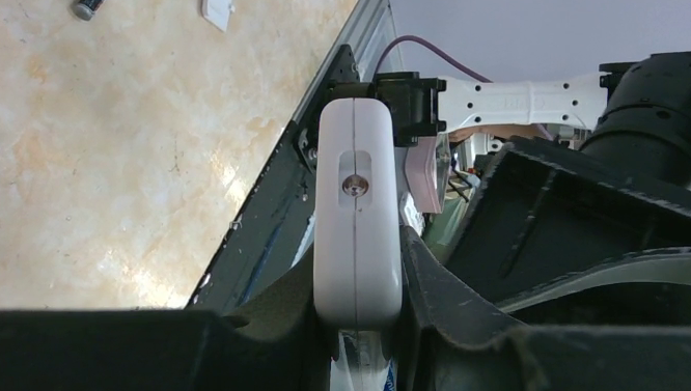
camera proximity the surface at [149, 76] vs the surface at [296, 371]	surface at [296, 371]
the surface at [562, 217] camera depth (cm)	17.4
depth to the surface at [109, 0] (cm)	29.4
more distant of the surface at [525, 216] / the surface at [168, 21]	surface at [168, 21]
depth of the surface at [655, 167] (cm)	19.0
range the surface at [149, 76] to the surface at [525, 216] (cm)	28.0
